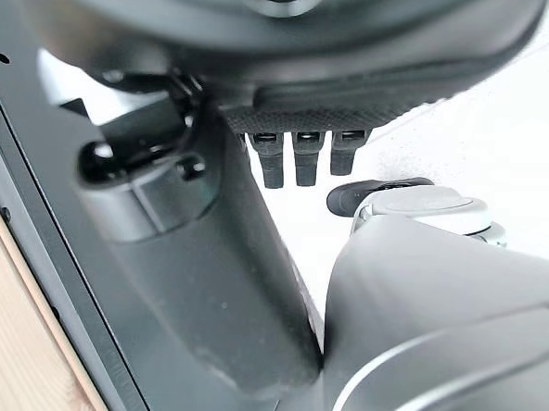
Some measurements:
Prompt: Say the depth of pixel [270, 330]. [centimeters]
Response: 7.7

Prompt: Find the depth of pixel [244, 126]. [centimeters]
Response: 8.0

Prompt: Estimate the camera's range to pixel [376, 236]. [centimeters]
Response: 12.8

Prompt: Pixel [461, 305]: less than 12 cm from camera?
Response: Yes.

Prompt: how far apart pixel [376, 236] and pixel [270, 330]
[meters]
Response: 0.073

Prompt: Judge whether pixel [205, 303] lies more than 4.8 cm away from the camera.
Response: Yes.

